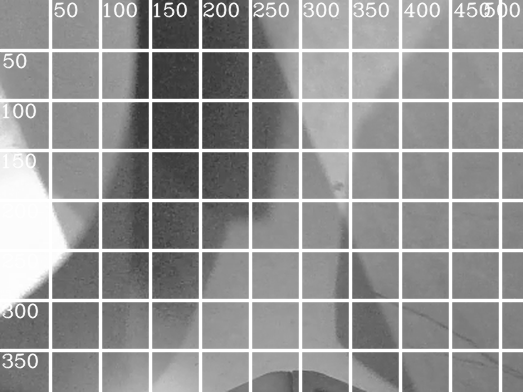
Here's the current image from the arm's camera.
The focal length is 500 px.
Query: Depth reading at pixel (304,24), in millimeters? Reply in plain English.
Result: Approximately 74 millimetres.
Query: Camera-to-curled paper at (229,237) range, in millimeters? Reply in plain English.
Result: Close to 106 millimetres.
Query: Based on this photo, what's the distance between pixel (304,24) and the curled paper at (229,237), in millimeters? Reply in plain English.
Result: About 49 millimetres apart.
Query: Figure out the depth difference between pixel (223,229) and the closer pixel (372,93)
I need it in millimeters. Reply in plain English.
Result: 35 millimetres.
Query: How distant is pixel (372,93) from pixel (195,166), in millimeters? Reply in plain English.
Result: My estimate is 45 millimetres.
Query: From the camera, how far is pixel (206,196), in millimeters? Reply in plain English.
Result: Close to 105 millimetres.
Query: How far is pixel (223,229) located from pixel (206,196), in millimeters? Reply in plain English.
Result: It's about 8 millimetres.
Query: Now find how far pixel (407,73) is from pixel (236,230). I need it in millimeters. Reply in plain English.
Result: Best guess: 51 millimetres.
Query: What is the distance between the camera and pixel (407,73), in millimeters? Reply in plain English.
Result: That's 66 millimetres.
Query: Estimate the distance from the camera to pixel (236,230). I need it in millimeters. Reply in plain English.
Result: Close to 104 millimetres.
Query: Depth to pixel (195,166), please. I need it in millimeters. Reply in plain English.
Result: Maybe 103 millimetres.
